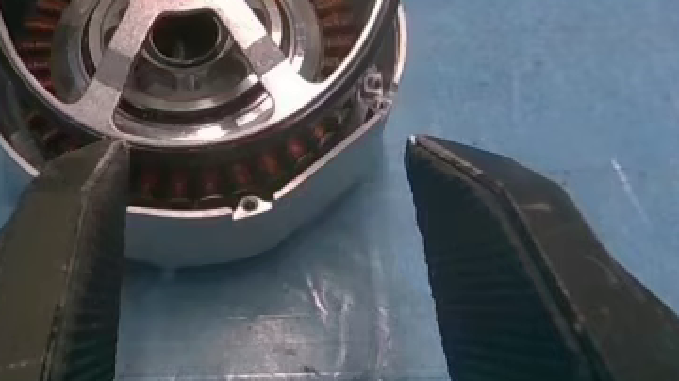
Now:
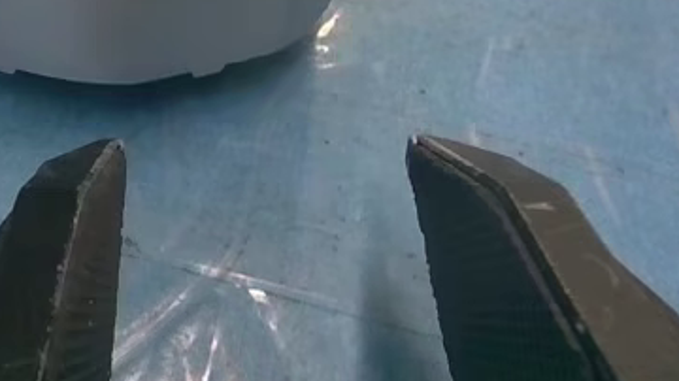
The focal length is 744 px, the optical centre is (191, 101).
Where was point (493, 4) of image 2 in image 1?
[506, 22]
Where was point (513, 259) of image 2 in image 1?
on the gripper
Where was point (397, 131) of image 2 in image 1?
hidden
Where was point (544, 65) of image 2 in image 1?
[562, 79]
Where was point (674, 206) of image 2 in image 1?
out of view
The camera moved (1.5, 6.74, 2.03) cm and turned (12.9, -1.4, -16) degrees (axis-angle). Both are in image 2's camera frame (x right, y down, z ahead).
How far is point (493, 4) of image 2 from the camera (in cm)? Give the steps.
Match in image 1: (506, 22)
Lens distortion: small
With the camera's turn undone = (506, 22) rotated by (-12.9, 1.4, 16) degrees = (519, 283)
Shift in y = 283 − 4 = 279 px
Pixels from centre = 283 − 101 = 182 px
Depth = (focal length × move down − pixels from centre × move ahead) ÷ shift = (744 × 6.74 − 182 × 2.03) ÷ 279 = (5014.56 − 369.46) ÷ 279 = 4645.1 ÷ 279 = 16.6 cm
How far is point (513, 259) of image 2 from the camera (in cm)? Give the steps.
Match in image 1: it moves with the camera, so can't triangulate
Depth by eye ≈ 7.7 cm
